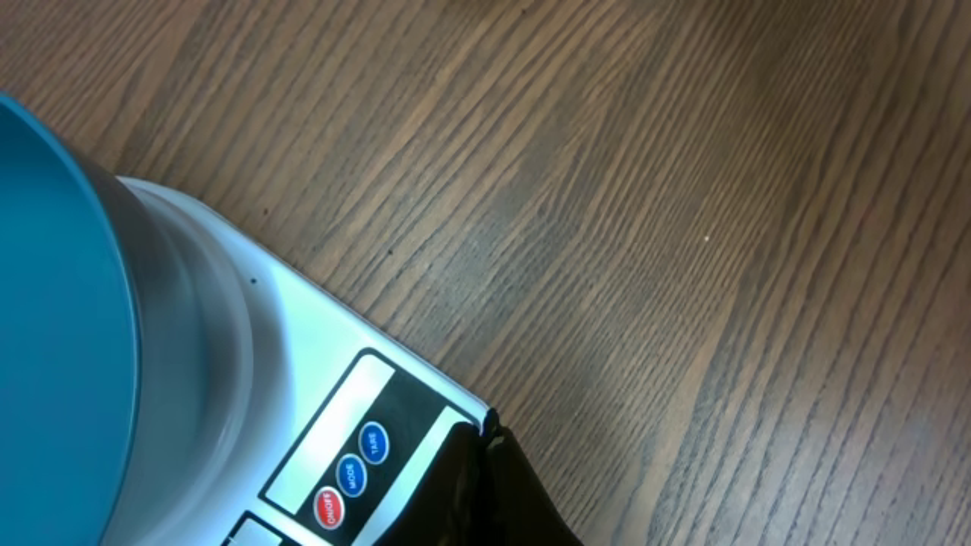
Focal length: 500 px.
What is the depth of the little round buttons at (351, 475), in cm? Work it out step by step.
Actual size ≈ 1.6 cm
Opposite edges: (351, 454), (351, 496)
Size in the image = 496 − 454 = 42 px
Depth = focal length × actual size / size in the image = 500 × 1.6 / 42 = 19.0 cm
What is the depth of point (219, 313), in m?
0.169
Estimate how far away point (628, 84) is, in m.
0.226
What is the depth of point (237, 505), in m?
0.179
